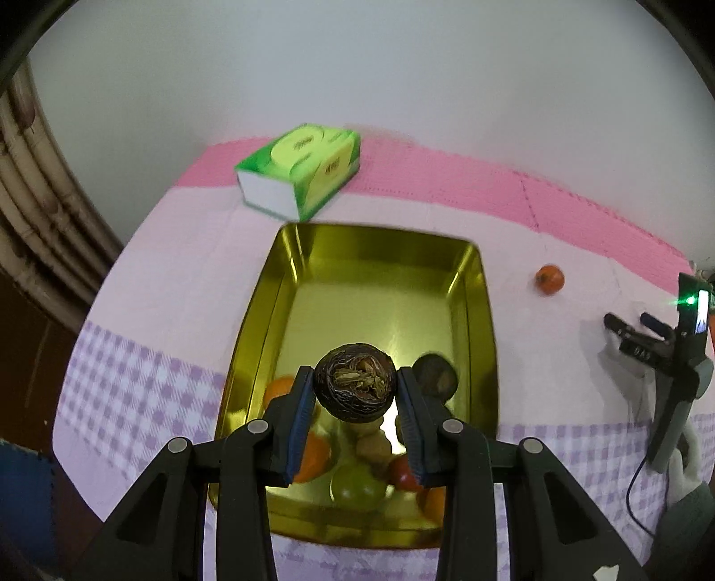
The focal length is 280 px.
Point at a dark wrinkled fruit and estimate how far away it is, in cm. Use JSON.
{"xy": [356, 378], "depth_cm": 10.9}
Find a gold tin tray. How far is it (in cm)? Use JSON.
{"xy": [405, 293], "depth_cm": 25.1}
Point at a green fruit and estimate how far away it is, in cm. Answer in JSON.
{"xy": [356, 489], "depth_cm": 14.3}
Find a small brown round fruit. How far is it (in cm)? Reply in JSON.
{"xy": [549, 277], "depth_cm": 24.0}
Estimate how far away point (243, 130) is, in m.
0.408
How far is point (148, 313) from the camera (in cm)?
23.9
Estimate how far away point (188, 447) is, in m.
0.064
